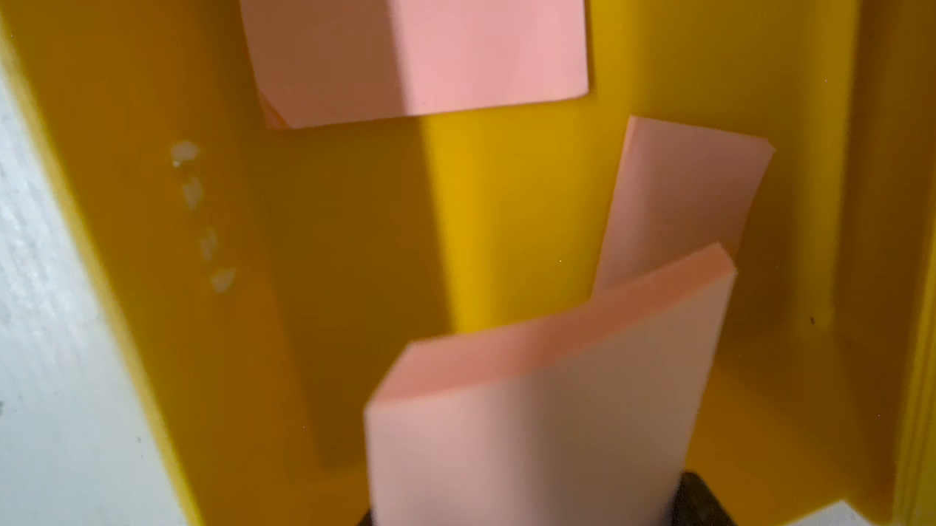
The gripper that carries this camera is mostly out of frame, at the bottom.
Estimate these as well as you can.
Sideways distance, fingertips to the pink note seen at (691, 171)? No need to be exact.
5 cm to the right

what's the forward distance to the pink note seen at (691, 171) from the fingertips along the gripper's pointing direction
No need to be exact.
9 cm

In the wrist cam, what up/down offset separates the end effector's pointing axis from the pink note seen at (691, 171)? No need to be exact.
3 cm up

